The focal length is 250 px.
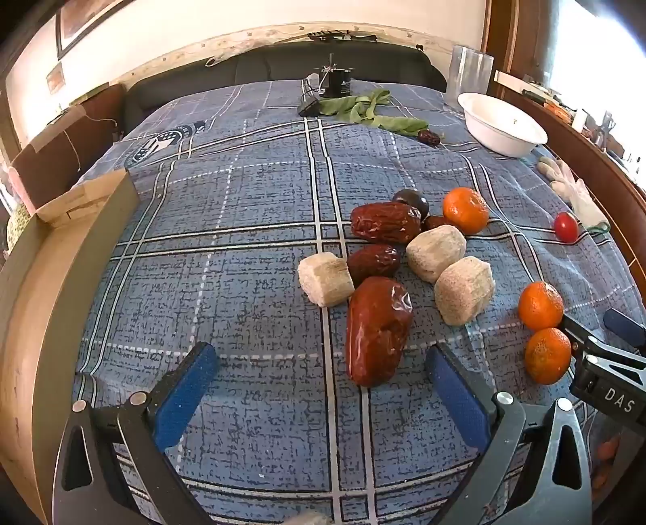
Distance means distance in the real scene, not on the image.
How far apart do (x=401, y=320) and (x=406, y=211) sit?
70 millimetres

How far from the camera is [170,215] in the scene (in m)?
0.17

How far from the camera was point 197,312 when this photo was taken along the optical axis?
4.84 inches

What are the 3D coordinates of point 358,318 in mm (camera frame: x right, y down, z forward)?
(15, 18, 97)

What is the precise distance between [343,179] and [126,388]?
0.677ft

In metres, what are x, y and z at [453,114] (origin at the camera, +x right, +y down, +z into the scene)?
(0.231, -0.276, 0.327)

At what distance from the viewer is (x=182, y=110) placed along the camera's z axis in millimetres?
372

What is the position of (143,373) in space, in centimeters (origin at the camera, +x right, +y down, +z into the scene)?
(-9.5, 5.4, 9.9)

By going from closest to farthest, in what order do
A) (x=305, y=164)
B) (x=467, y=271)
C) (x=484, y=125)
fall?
(x=467, y=271) < (x=305, y=164) < (x=484, y=125)

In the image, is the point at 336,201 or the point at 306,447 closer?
the point at 306,447

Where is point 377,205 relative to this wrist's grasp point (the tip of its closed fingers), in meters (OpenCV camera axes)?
(0.033, -0.074, 0.011)

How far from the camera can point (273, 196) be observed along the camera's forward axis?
179 mm

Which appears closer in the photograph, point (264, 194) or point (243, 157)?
point (264, 194)

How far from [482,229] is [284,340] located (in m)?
0.16

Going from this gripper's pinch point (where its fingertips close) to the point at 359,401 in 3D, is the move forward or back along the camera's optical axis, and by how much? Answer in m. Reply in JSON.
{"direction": "back", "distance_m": 0.034}

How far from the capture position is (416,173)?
20.2cm

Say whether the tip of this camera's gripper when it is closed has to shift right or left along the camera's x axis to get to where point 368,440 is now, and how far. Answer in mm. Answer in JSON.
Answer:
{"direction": "right", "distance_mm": 20}

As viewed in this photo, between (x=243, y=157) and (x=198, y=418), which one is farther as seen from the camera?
(x=243, y=157)

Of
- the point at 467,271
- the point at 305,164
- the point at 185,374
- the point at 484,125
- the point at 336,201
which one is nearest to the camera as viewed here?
the point at 185,374

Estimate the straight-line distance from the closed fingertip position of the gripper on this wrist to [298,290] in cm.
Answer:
2.8

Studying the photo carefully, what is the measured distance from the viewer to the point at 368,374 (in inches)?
3.53

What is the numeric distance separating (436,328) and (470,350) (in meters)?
0.02

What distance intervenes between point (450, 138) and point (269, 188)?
24.8 cm

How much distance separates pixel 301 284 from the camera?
0.12 metres

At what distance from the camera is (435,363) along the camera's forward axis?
0.10m

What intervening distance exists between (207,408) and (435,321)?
0.395 feet

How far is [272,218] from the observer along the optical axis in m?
0.17
